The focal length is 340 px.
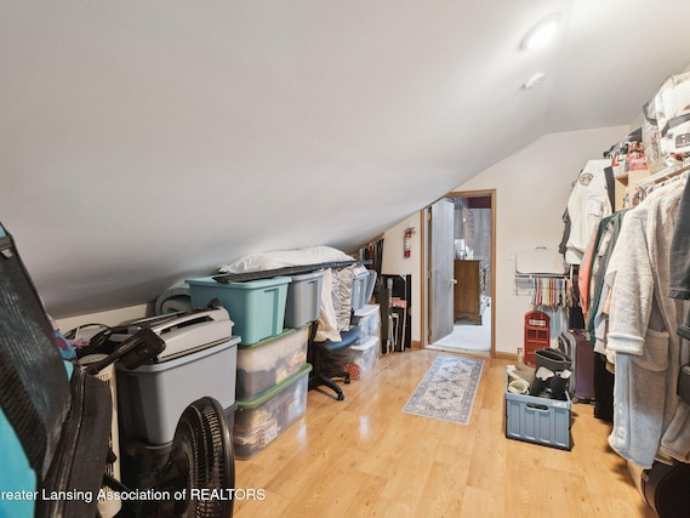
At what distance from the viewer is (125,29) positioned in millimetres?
698

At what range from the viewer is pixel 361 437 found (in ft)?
7.34

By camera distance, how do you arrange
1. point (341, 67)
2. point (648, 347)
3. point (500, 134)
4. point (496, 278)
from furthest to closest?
point (496, 278), point (500, 134), point (648, 347), point (341, 67)

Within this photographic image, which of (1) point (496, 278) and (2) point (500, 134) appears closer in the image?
(2) point (500, 134)

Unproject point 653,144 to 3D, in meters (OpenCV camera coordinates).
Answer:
(1.70, -0.63, 1.91)

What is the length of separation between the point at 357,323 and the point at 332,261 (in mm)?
686

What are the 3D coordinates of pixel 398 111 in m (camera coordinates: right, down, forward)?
(0.24, -0.66, 1.54)

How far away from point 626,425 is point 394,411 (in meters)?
1.43

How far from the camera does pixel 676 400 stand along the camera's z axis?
56.3 inches

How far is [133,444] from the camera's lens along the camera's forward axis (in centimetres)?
152

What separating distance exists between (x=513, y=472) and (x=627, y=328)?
103 centimetres

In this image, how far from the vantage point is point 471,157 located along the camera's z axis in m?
2.92

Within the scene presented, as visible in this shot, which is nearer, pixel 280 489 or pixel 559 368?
pixel 280 489

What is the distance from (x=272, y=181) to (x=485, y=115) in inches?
57.7

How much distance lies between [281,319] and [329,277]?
0.61 metres

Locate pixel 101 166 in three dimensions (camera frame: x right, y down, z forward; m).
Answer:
(-0.71, -0.27, 0.98)

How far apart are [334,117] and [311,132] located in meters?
0.11

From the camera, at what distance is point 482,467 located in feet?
6.37

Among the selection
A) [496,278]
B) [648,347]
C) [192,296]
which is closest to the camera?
[648,347]

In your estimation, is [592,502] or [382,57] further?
[592,502]

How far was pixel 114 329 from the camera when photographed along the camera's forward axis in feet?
5.30

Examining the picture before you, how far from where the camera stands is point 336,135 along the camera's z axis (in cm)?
146

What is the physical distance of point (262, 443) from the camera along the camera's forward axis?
2.07 metres
